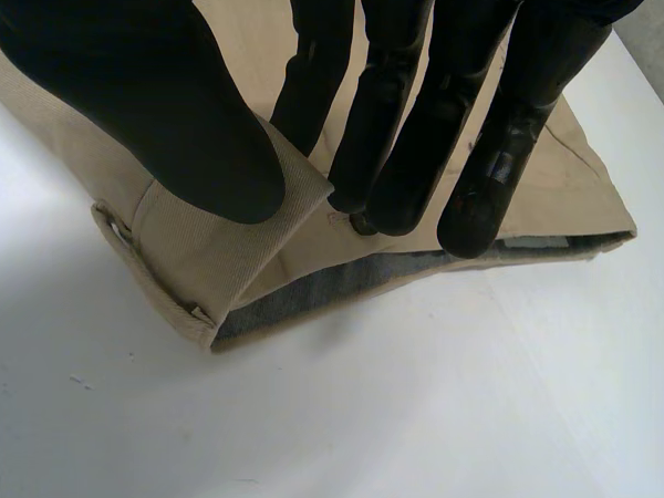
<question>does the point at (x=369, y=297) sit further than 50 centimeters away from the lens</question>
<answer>no</answer>
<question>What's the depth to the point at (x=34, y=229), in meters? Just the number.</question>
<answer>0.142</answer>
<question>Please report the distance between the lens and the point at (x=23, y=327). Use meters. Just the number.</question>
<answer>0.131</answer>
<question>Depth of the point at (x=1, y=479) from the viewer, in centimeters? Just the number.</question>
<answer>11.7</answer>
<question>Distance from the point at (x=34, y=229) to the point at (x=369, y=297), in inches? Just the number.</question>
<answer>5.2</answer>
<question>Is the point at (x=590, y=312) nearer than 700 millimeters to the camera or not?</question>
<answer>yes</answer>
